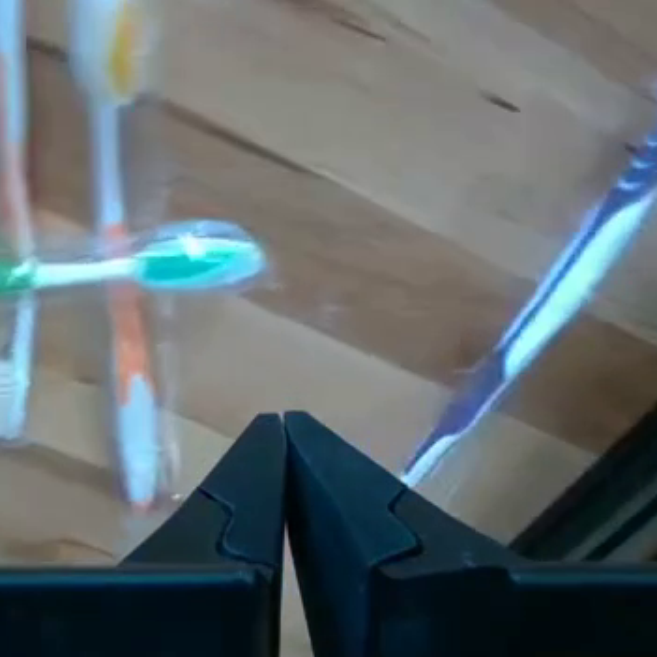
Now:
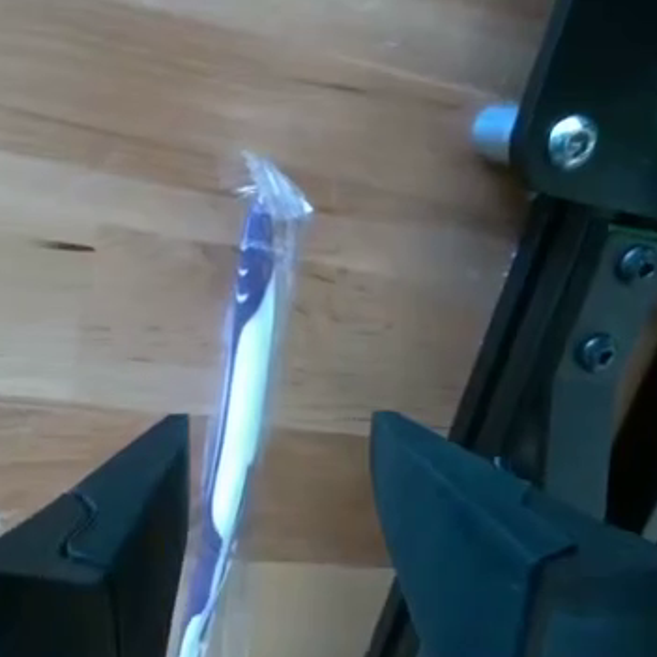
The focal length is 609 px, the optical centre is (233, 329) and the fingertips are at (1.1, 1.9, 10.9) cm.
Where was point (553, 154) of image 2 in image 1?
out of view
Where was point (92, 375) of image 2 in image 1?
[463, 217]
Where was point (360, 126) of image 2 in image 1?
out of view
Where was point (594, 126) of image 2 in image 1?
out of view
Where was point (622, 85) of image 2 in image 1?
out of view
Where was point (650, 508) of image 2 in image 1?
out of view
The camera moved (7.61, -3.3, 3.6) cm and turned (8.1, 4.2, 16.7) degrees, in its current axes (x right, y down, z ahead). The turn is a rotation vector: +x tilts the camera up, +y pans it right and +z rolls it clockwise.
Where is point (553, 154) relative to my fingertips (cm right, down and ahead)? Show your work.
Same point in image 1: out of view, so can't triangulate
Depth by eye ≈ 10.9 cm
Right of the camera = (x − centre x) × depth / focal length = (553 − 233) × 10.9 / 609 = 5.7 cm
Down from the camera = (y − centre y) × depth / focal length = (154 − 329) × 10.9 / 609 = -3.1 cm
From the fingertips = (right, down, depth) − fingertips = (5.7, -3.1, 10.9) − (1.1, 1.9, 10.9) = (4.6, -5.0, 0.0) cm
Between the fingers? no
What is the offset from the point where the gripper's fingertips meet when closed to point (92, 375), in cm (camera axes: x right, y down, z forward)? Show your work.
Same point in image 1: (463, 217)
Lens distortion: small
Corrected for the turn = (463, 217) rotated by (-8.1, -4.2, -16.7) degrees = (382, 253)
Shift in x = 382 − 92 = 290 px
Pixels from centre = 382 − 233 = 149 px
Depth = (focal length × move right − pixels from centre × move ahead) / shift = (609 × 7.61 − 149 × 3.6) / 290 = (4634.49 − 536.4) / 290 = 4098.09 / 290 = 14.1 cm
Right of the camera = (x − centre x) × depth / focal length = (92 − 233) × 14.1 / 609 = -3.3 cm
Down from the camera = (y − centre y) × depth / focal length = (375 − 329) × 14.1 / 609 = 1.1 cm
From the fingertips = (right, down, depth) − fingertips = (-3.3, 1.1, 14.1) − (1.1, 1.9, 10.9) = (-4.4, -0.8, 3.2) cm
Between the fingers? no
